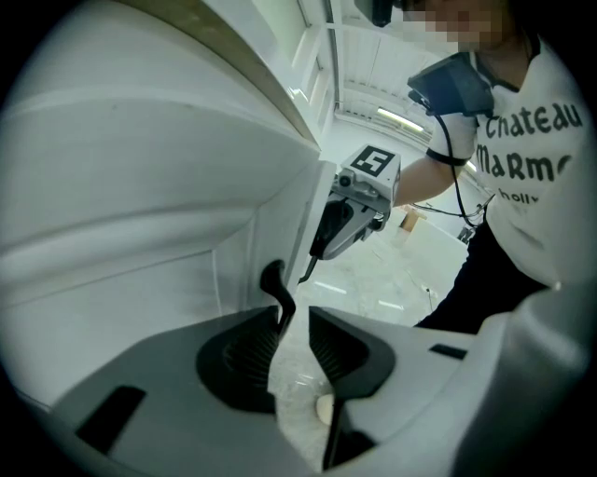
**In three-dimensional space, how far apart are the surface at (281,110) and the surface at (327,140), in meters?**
About 3.705 m apart.

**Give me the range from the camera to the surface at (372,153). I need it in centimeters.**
It's roughly 18.7 cm from the lens.

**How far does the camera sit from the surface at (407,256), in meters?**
It's 1.749 m away.

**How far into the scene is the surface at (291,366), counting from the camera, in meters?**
The camera is 0.450 m from the surface at (291,366).

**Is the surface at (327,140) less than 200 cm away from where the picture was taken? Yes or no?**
no

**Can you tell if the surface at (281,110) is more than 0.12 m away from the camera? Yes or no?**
yes

